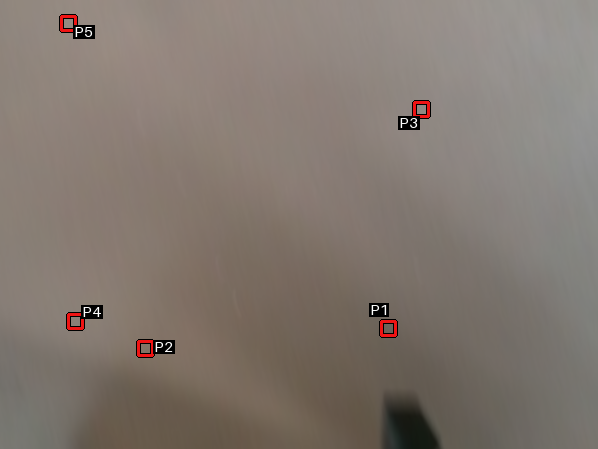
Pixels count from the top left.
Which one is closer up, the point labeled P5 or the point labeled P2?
the point labeled P5
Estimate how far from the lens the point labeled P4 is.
43.7 cm
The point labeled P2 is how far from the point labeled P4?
4.8 cm
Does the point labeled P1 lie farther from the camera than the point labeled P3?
yep
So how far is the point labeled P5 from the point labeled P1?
25.8 cm
